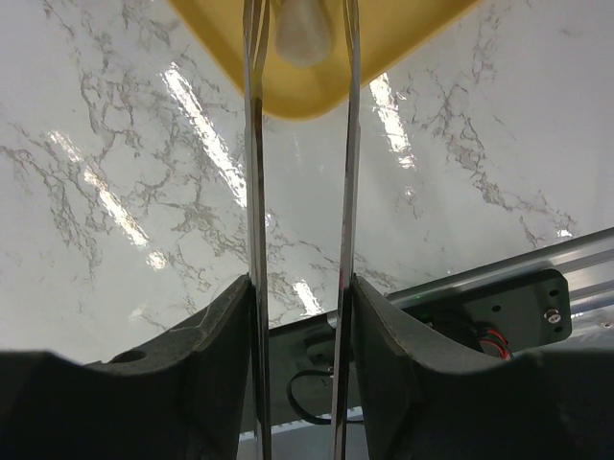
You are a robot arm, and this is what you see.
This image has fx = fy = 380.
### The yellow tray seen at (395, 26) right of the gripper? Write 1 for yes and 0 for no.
1

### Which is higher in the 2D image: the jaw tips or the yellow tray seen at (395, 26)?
The yellow tray seen at (395, 26) is higher in the 2D image.

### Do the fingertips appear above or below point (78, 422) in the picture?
The fingertips appear above point (78, 422) in the picture.

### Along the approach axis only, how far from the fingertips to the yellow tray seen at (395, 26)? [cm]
It's 11.7 cm.

